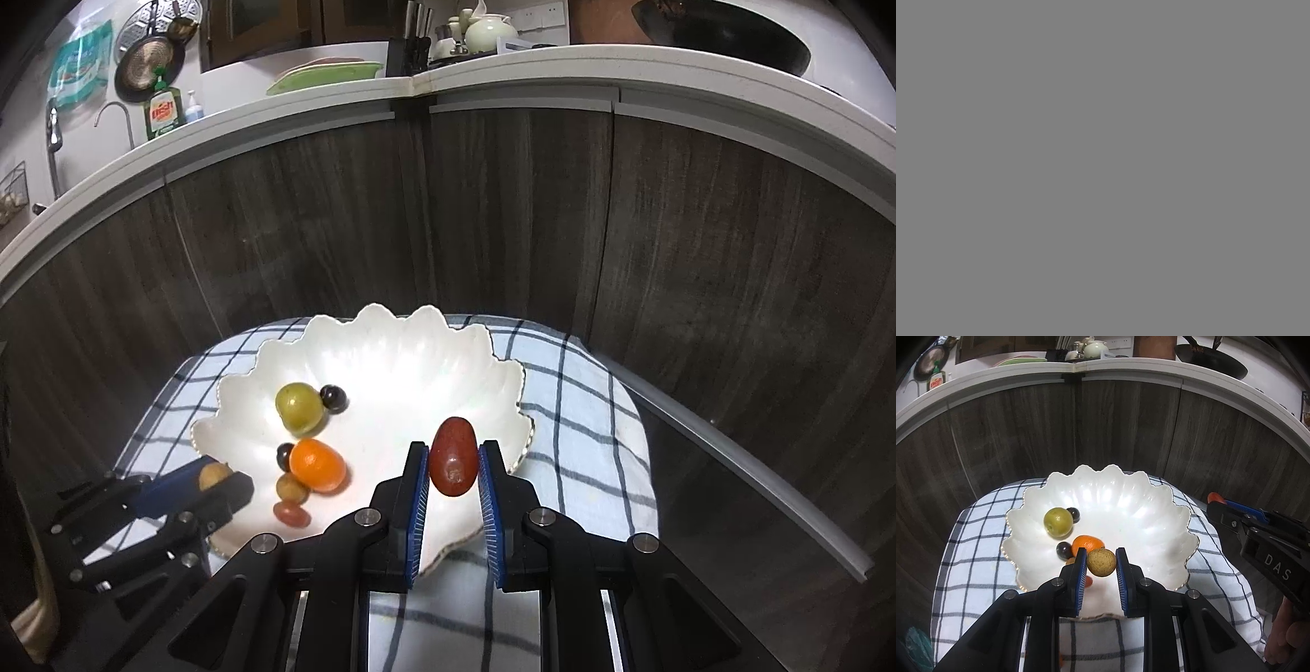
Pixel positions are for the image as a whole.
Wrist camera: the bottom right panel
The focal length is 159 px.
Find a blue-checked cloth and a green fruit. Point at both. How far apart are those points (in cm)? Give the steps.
Blue-checked cloth: pixel (971, 569), depth ~ 20.1 cm
Green fruit: pixel (1058, 522), depth ~ 23.9 cm
Difference in the image plane ~ 18.8 cm
Depth difference = 23.9 - 20.1 = 3.8 cm
Straight-line distance = sqrt(difference in the image plane**2 + depth difference**2) = sqrt(18.8**2 + 3.8**2) = 19.2 cm
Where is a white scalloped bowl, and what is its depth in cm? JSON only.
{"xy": [1129, 501], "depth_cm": 31.4}
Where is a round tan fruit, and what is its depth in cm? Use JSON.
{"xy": [1101, 562], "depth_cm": 10.4}
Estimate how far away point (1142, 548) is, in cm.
25.2
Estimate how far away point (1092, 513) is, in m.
0.310
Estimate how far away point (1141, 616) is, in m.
0.062
